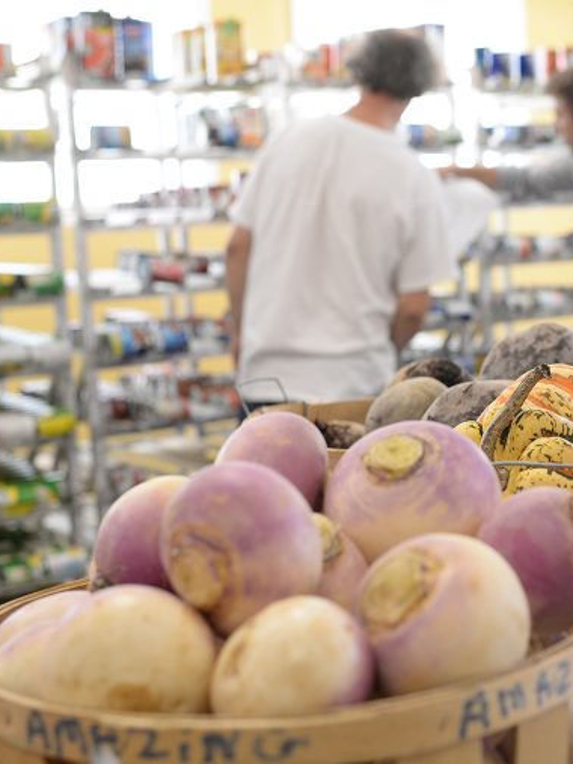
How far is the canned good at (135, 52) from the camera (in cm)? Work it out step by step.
Endpoints: (135, 19), (136, 78)
Physical span ≈ 23.6 cm
Span in pixels = sqrt((136 - 135)^2 + (78 - 19)^2) = 59 px
Focal length ≈ 1310 px
Depth = focal length * physical span / span in pixels = 1310 * 23.6 / 59 = 524.0 cm
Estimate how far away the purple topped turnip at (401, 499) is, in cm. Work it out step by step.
Endpoints: (325, 490), (501, 490)
Physical span ≈ 13.9 cm
Span in pixels = 501 - 325 = 176 px
Depth = focal length * physical span / span in pixels = 1310 * 13.9 / 176 = 103.5 cm
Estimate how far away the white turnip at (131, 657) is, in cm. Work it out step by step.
Endpoints: (46, 650), (216, 650)
Physical span ≈ 11.2 cm
Span in pixels = 216 - 46 = 170 px
Depth = focal length * physical span / span in pixels = 1310 * 11.2 / 170 = 86.3 cm
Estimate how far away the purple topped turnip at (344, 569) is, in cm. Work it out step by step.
Endpoints: (313, 514), (355, 613)
Physical span ≈ 8.2 cm
Span in pixels = sqrt((355 - 313)^2 + (613 - 514)^2) = 108 px
Depth = focal length * physical span / span in pixels = 1310 * 8.2 / 108 = 99.5 cm
